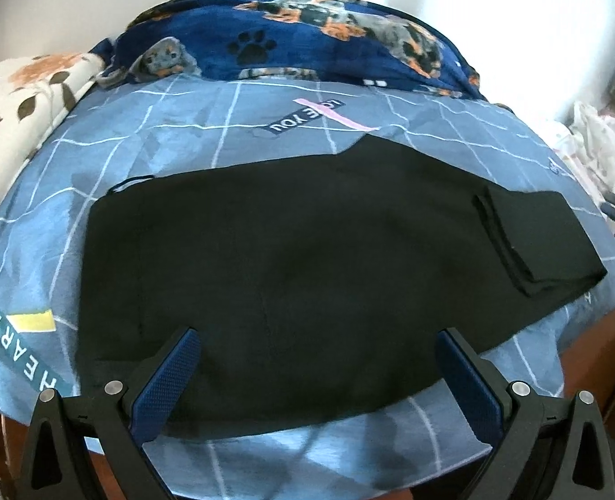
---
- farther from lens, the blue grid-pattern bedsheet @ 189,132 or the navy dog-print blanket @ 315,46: the navy dog-print blanket
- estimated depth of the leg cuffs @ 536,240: 25 centimetres
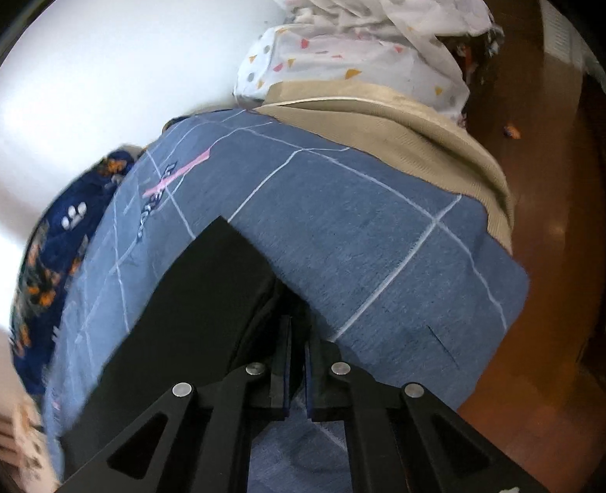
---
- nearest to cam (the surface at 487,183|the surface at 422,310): the surface at 422,310
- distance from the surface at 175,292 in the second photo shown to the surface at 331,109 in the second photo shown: 33 centimetres
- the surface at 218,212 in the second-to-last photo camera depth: 19 centimetres
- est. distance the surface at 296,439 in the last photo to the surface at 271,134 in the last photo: 27 centimetres
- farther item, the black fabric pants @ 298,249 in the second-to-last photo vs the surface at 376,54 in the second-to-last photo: the surface at 376,54 in the second-to-last photo
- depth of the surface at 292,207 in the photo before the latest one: 21 centimetres
